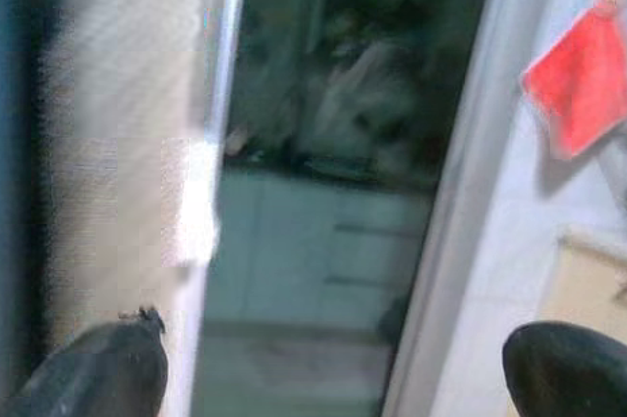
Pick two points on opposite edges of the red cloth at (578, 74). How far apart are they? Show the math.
Physical size ≈ 19.1 cm
Opposite edges: (555, 44), (616, 123)
Apparent size = √((616 - 555)² + (123 - 44)²) = 100 px
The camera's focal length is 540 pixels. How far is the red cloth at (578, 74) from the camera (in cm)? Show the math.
Depth = focal length · physical size / apparent size = 540 · 19.1 / 100 = 103.1 cm
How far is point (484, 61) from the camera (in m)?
1.070
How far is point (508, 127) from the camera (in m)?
1.065
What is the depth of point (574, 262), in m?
1.139
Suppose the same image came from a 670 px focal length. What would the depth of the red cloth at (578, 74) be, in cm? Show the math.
Depth = focal length · physical size / apparent size = 670 · 19.1 / 100 = 128.0 cm
